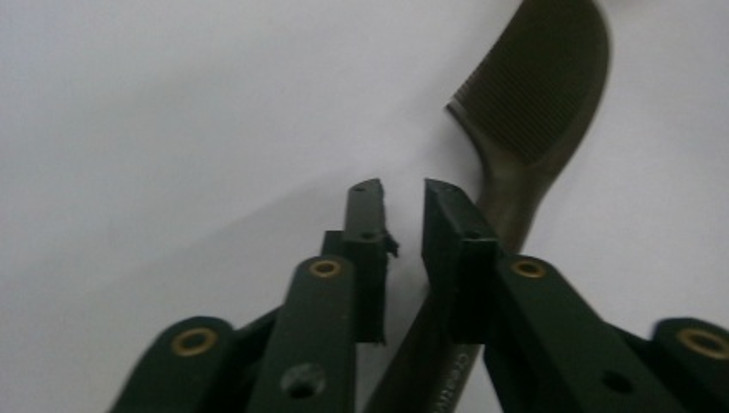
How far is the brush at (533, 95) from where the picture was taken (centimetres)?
The depth is 11.0 centimetres.
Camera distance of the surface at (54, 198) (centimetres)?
Roughly 10.5 centimetres from the viewpoint.
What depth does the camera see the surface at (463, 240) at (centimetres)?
Estimated at 7.2 centimetres.
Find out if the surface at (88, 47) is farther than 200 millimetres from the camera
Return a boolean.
false
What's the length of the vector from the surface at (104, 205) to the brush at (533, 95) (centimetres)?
Close to 13.0 centimetres.
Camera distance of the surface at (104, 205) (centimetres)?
Maybe 10.7 centimetres.
